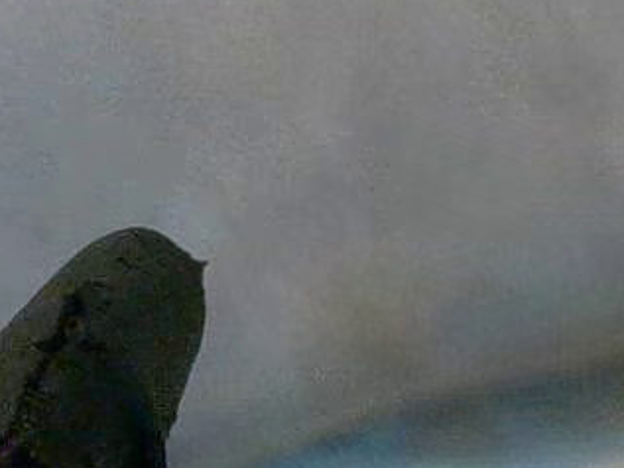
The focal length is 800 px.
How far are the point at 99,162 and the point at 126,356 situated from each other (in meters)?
0.10

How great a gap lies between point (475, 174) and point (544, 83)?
0.03 metres

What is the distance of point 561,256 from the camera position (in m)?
0.16

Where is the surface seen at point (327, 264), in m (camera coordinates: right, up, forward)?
(0.003, -0.006, 0.167)

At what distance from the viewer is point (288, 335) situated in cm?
17.0

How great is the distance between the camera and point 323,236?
0.17 m

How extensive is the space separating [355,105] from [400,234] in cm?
2.9

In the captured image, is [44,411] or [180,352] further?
[180,352]

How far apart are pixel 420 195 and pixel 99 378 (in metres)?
0.10

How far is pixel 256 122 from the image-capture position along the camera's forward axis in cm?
16.9

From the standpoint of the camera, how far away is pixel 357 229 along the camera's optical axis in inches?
6.54

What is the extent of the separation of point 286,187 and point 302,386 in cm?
4.3

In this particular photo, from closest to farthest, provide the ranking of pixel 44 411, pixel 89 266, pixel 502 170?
pixel 44 411 < pixel 89 266 < pixel 502 170

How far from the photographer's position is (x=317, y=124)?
0.17m

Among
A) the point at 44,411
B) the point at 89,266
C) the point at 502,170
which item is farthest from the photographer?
the point at 502,170

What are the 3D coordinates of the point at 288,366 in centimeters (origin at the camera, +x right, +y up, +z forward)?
(-0.5, -2.8, 17.2)

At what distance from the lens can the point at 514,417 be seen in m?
0.26

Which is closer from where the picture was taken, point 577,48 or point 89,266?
point 89,266

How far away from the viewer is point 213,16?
17.8cm

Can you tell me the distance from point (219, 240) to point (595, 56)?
0.09 m

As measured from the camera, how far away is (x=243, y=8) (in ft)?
0.58

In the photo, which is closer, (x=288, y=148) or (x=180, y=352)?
(x=180, y=352)

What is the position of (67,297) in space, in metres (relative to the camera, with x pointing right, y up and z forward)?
(-0.024, -0.006, 0.083)
